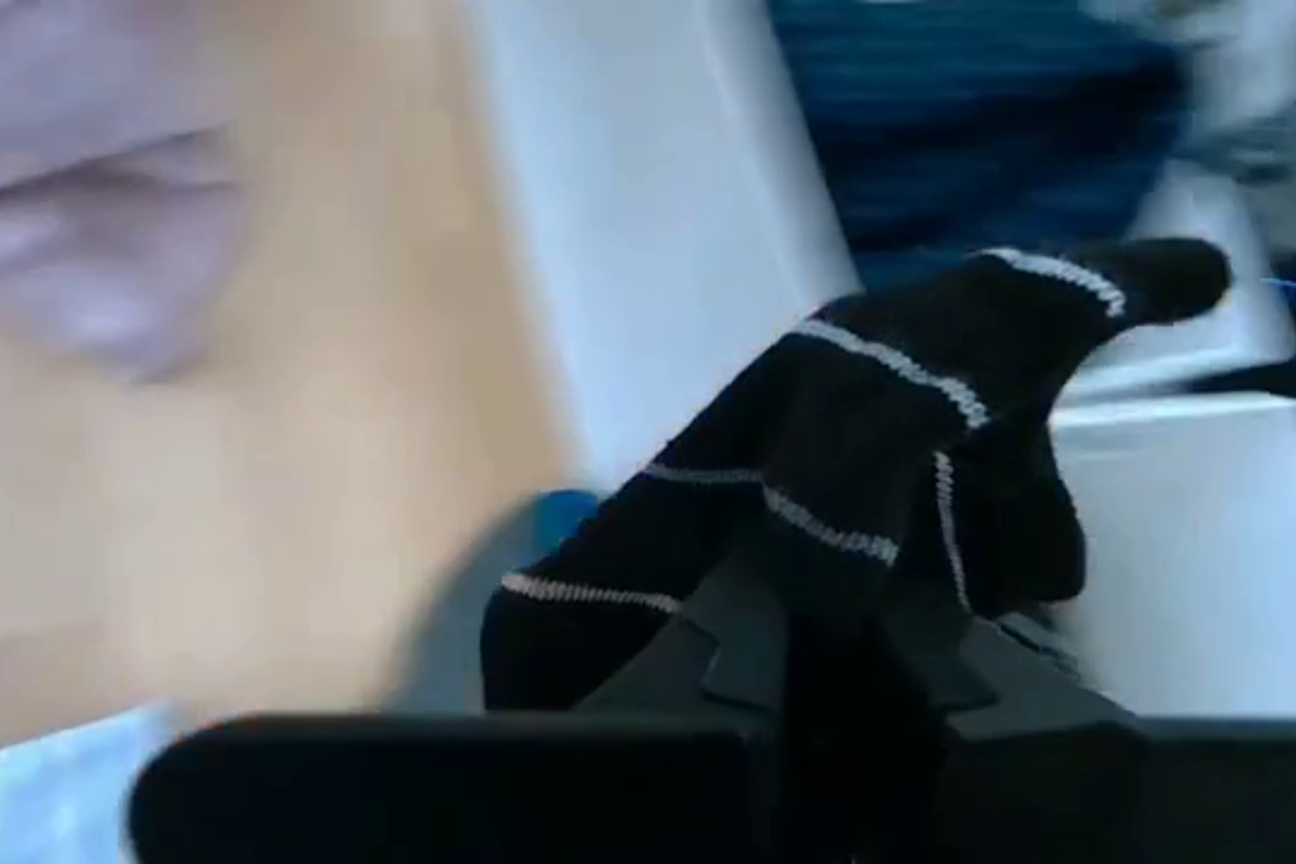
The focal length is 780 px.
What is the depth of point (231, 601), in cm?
30.0
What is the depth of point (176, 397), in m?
0.310
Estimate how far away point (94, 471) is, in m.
0.289
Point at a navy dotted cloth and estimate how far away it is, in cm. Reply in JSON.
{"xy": [997, 106], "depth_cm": 25.3}
